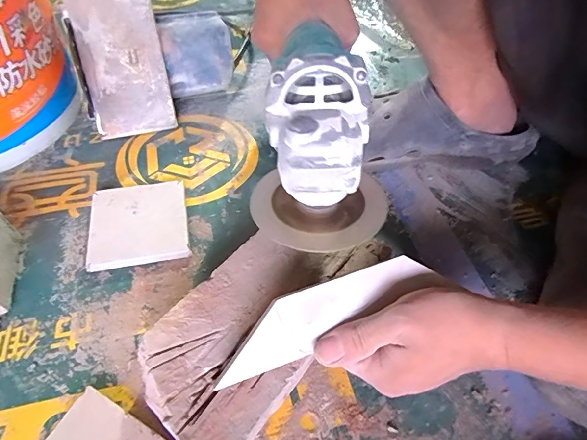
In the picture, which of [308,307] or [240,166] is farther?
[240,166]

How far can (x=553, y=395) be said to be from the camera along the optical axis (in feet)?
0.983

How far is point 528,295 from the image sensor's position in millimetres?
378

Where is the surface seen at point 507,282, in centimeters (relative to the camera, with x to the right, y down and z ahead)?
(20.1, 5.9, 38.3)

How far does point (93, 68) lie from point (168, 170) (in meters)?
0.154

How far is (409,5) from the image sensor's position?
33.5 centimetres

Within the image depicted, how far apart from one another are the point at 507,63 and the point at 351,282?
223mm

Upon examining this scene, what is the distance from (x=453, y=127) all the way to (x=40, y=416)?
1.504 feet

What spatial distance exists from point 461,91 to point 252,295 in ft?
0.937

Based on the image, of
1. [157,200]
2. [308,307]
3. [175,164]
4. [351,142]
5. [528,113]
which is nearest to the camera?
[351,142]

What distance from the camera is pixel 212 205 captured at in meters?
0.426

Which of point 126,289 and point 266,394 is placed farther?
point 126,289

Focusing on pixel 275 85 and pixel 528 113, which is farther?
pixel 528 113

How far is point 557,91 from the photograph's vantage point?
0.322 meters

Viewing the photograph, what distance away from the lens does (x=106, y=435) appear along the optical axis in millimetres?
273

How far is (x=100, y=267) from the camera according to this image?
14.25 inches

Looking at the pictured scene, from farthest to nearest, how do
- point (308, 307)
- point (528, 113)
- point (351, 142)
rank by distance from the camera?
point (528, 113)
point (308, 307)
point (351, 142)

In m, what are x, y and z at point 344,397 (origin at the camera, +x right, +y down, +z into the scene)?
(0.039, 0.141, 0.311)

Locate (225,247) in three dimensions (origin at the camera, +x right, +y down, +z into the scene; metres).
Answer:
(-0.070, 0.028, 0.391)

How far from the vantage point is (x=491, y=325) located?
0.253 metres

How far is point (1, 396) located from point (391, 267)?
0.320 meters

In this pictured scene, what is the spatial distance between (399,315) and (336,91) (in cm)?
15.0

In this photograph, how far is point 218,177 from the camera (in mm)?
453
